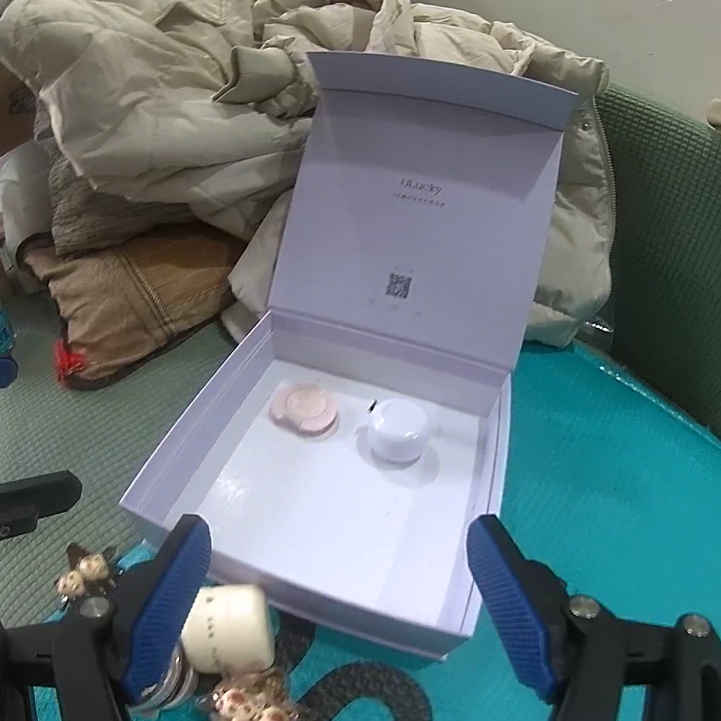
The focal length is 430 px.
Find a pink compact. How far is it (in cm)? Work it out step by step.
Pixel: (304, 407)
Edges: (274, 393), (335, 422)
Size in pixels = √((335 - 274)² + (422 - 393)²) = 68 px
Actual size ≈ 5.8 cm
Depth = focal length × actual size / size in pixels = 430 × 5.8 / 68 = 36.7 cm
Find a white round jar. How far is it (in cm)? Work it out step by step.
Pixel: (396, 438)
Edges: (389, 462), (406, 399)
Size in pixels = √((406 - 389)² + (462 - 399)²) = 65 px
Actual size ≈ 5.0 cm
Depth = focal length × actual size / size in pixels = 430 × 5.0 / 65 = 33.1 cm
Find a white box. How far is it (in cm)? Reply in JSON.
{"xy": [175, 467], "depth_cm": 28.3}
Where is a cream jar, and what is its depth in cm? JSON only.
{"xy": [230, 626], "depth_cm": 19.5}
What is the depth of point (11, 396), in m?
0.364
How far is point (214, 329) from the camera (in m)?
0.441
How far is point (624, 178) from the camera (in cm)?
34.3
